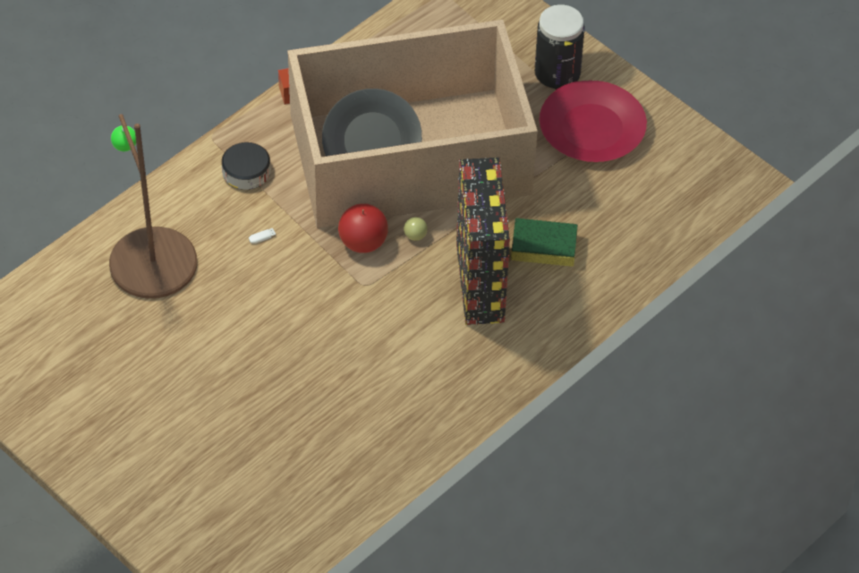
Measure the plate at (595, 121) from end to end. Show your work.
Real size ≈ 18.8 cm
Edges: (540, 121), (646, 121)
Apparent size = 646 - 540 = 106 px
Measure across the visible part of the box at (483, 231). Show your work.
Real size ≈ 28.0 cm
Edges: (483, 158), (483, 323)
Apparent size = 323 - 158 = 165 px
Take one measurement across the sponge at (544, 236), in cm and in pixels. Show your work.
Real size ≈ 7.4 cm
Edges: (542, 262), (546, 221)
Apparent size = √((546 - 542)² + (262 - 221)²) = 41 px
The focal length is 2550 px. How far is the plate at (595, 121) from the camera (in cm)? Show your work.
Distance = focal length × real size / apparent size = 2550 × 18.8 / 106 = 452.3 cm
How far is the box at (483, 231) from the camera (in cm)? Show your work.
Distance = focal length × real size / apparent size = 2550 × 28.0 / 165 = 432.7 cm
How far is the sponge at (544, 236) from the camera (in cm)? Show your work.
Distance = focal length × real size / apparent size = 2550 × 7.4 / 41 = 460.2 cm
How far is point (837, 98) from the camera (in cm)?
562.1
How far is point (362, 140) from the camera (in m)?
4.383
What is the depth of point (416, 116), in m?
4.370
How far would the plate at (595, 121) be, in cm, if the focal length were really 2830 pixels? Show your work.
Distance = focal length × real size / apparent size = 2830 × 18.8 / 106 = 501.9 cm
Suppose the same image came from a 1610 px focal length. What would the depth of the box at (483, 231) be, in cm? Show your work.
Distance = focal length × real size / apparent size = 1610 × 28.0 / 165 = 273.2 cm
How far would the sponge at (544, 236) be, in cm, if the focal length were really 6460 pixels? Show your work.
Distance = focal length × real size / apparent size = 6460 × 7.4 / 41 = 1166.0 cm
